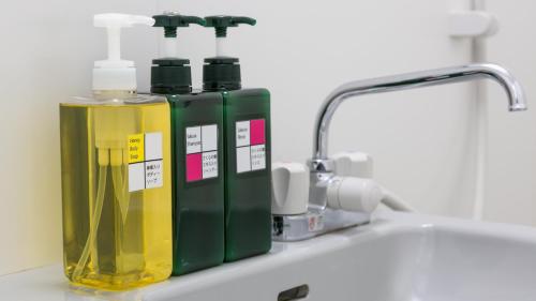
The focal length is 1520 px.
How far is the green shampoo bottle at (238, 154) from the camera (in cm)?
127.9
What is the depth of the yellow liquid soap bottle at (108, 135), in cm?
117.7
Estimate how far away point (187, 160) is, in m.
1.226
